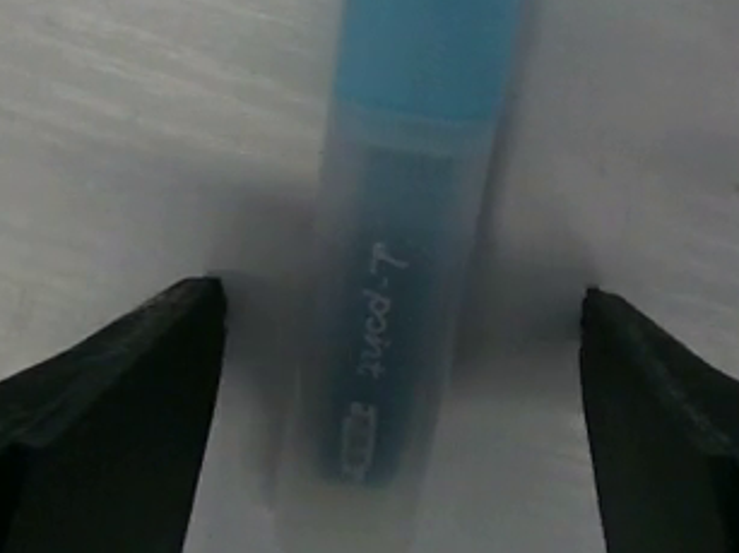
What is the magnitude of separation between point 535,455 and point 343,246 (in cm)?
5.3

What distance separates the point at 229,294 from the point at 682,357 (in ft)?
0.242

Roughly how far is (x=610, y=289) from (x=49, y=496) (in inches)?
3.58

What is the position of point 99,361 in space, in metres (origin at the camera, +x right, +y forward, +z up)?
(-0.030, 0.110, -0.009)

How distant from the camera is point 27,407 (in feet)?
0.316

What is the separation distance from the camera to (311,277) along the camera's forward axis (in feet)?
0.463

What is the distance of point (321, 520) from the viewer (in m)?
0.153

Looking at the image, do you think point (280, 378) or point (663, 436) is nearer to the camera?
point (663, 436)

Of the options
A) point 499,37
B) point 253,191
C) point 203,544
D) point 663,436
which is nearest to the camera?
point 663,436

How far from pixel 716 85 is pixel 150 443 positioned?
0.312 feet

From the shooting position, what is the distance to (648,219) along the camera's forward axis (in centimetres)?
14.5

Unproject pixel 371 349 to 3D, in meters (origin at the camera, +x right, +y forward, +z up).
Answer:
(0.001, 0.138, -0.010)

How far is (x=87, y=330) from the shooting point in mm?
156

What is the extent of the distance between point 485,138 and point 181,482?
2.53 inches

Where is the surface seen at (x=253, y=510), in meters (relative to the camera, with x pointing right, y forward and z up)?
(-0.019, 0.165, -0.040)

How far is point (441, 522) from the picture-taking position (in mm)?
164

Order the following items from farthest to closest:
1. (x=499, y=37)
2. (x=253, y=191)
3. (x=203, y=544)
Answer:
(x=203, y=544) → (x=253, y=191) → (x=499, y=37)

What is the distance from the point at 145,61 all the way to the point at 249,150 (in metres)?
0.020

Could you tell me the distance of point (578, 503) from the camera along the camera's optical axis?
6.37 inches

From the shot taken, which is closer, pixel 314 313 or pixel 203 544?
pixel 314 313

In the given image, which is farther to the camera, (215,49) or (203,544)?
(203,544)

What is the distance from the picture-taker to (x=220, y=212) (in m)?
0.149

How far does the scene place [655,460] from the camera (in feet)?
0.324
